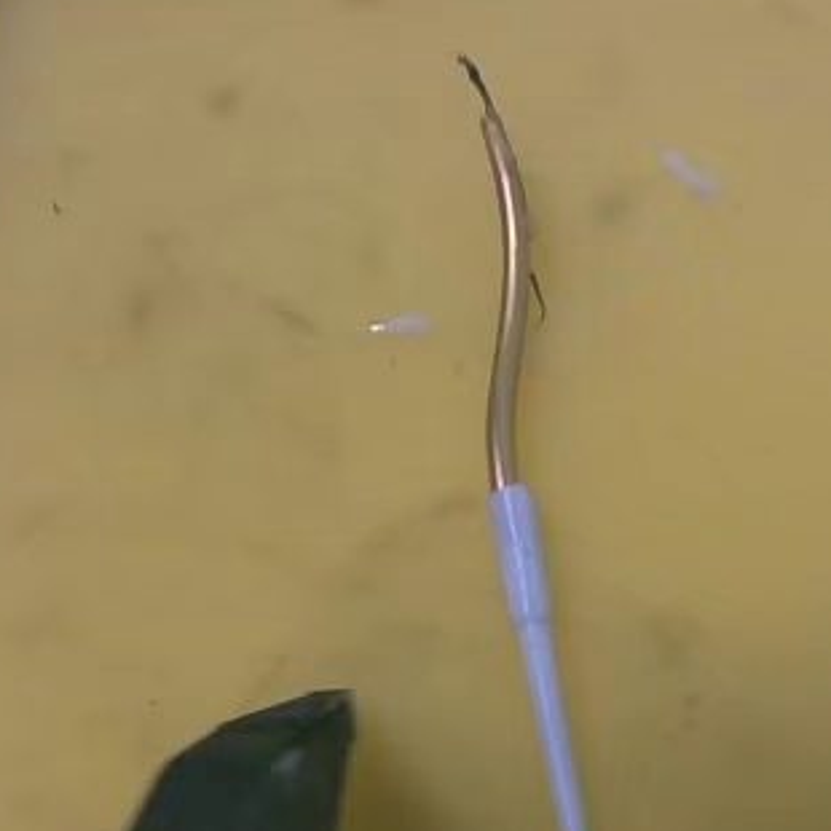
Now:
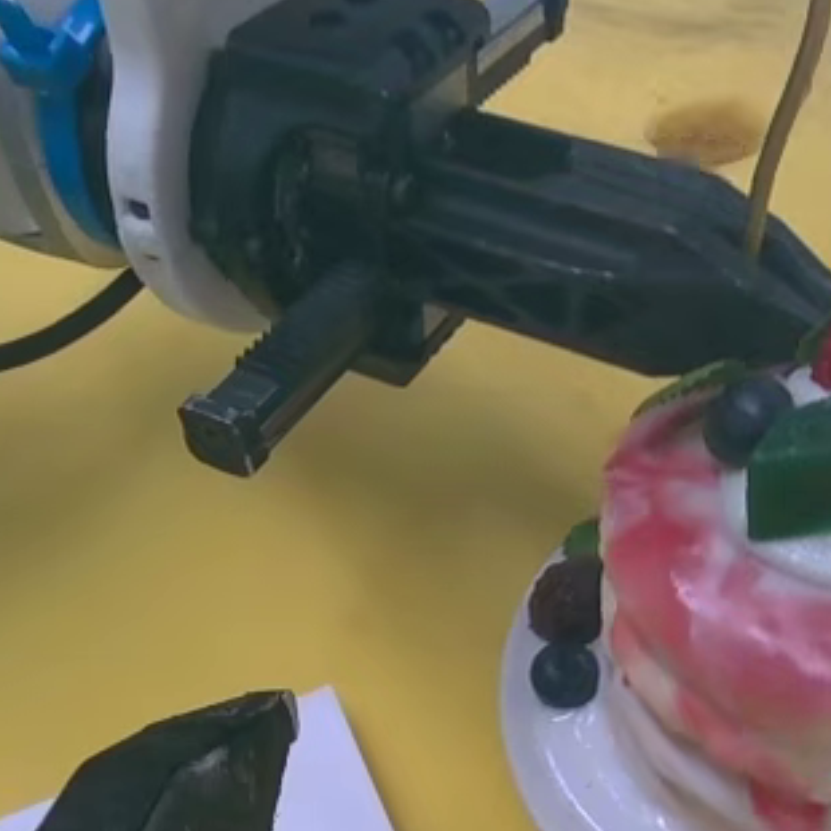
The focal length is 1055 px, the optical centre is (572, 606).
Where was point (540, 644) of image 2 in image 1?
out of view
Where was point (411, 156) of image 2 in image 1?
out of view
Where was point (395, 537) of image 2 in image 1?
out of view
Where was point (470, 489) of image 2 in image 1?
out of view
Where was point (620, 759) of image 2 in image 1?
out of view
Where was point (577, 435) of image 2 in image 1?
out of view
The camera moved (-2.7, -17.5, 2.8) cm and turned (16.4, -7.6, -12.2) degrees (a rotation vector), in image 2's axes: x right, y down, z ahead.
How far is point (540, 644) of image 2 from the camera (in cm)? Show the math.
In image 1: out of view, so can't triangulate
Estimated depth ≈ 21.5 cm
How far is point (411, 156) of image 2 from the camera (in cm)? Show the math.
In image 1: out of view, so can't triangulate
Estimated depth ≈ 17.1 cm
